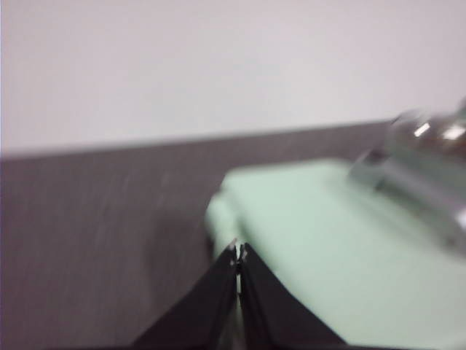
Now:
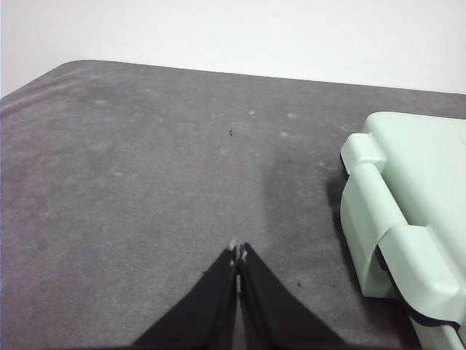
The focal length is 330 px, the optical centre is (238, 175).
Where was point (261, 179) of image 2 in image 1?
[142, 256]
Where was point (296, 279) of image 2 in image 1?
out of view
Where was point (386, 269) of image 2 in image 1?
hidden
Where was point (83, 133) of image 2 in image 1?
out of view
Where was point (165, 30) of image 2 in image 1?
[13, 118]
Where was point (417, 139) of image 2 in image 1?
[262, 193]
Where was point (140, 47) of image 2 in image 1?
out of view
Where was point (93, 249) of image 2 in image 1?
out of view
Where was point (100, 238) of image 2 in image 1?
out of view
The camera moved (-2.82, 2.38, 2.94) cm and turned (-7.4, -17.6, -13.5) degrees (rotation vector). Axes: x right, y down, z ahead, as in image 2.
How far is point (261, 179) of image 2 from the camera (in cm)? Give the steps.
Same point in image 1: (142, 256)
Lens distortion: small
With the camera's turn undone = (142, 256) rotated by (7.4, 17.6, 13.5) degrees = (236, 198)
Parallax in x = 236 − 261 = -25 px
Pixels from centre = 236 − 238 = -2 px
Depth = (focal length × move right − pixels from centre × move ahead) / parallax = (330 × (-2.82) − (-2) × 2.94) / (-25) = (-930.6 − (-5.88)) / (-25) = -924.72 / (-25) = 37.0 cm
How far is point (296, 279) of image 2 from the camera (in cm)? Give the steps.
Same point in image 1: out of view, so can't triangulate
Depth ≈ 26.2 cm
